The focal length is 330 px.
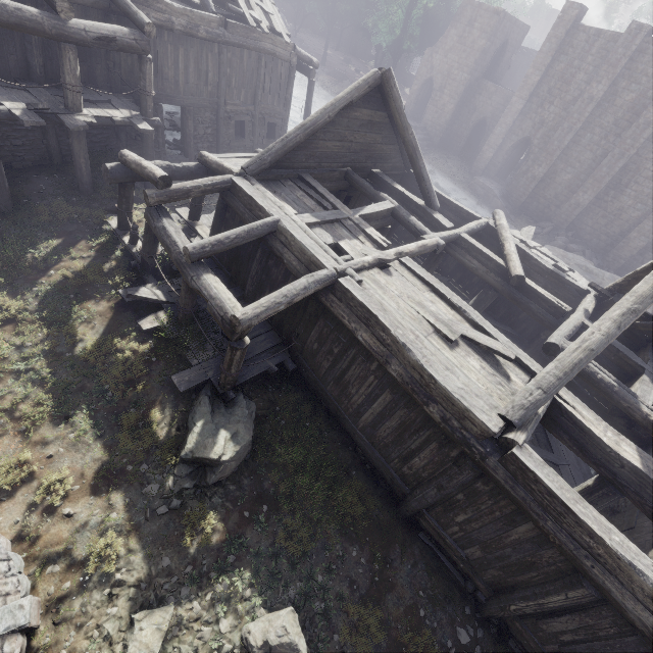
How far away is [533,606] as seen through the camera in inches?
238

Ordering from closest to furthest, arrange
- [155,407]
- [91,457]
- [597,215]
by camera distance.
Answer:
[91,457] → [155,407] → [597,215]

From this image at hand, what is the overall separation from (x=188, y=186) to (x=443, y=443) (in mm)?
8689

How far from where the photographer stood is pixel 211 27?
44.9 ft

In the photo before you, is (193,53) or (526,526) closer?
(526,526)

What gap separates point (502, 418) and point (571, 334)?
4907 mm

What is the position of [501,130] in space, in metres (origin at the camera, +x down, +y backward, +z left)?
(-17.65, -29.34, -15.73)

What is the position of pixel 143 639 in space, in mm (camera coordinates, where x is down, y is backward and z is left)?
(4984, -5203, 2919)

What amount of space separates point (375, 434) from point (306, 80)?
4450cm

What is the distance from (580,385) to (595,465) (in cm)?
718

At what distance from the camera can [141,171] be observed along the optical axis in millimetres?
8461

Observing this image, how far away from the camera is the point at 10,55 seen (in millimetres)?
9883

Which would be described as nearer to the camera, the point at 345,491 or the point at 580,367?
the point at 580,367

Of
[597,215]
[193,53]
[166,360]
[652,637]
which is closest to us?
[652,637]

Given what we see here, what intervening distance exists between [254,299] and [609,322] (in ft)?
28.3

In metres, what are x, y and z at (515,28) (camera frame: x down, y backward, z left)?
(-26.82, -29.34, -17.01)

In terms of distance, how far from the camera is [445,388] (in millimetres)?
6199

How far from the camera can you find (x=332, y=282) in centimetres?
746

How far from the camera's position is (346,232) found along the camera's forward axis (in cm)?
941

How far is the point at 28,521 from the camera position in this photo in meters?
5.61

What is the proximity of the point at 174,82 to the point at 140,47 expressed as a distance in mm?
3805

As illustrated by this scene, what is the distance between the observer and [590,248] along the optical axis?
27.0 m

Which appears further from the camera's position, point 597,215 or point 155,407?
point 597,215
